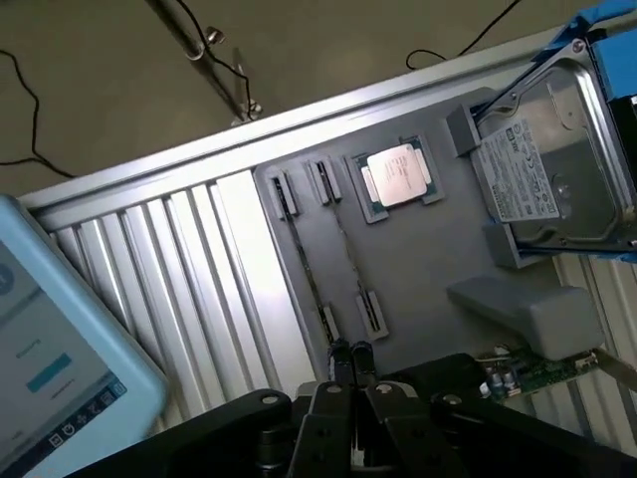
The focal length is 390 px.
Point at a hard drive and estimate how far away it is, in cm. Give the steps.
Location: (552, 173)
Edges: (521, 79), (579, 249)
Size in pixels = sqrt((579 - 521)^2 + (249 - 79)^2) = 180 px
Physical size ≈ 10.1 cm
Depth = focal length * physical size / size in pixels = 390 * 10.1 / 180 = 21.9 cm
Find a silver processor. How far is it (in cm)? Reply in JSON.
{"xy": [398, 177], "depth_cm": 30.3}
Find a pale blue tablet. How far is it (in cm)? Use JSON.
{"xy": [59, 368], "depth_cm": 29.0}
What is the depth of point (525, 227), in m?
0.26
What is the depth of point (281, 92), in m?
1.18
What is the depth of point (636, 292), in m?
0.32
